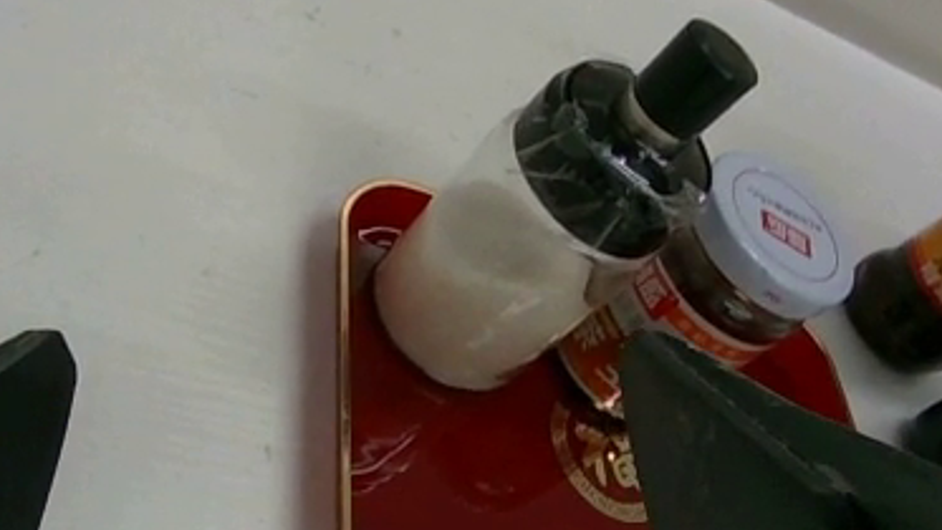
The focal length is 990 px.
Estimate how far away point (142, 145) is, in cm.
34.3
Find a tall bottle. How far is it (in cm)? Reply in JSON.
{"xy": [579, 185], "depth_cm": 27.2}
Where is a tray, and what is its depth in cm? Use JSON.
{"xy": [488, 508], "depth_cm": 32.2}
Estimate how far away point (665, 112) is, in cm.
26.6
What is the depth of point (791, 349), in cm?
43.6
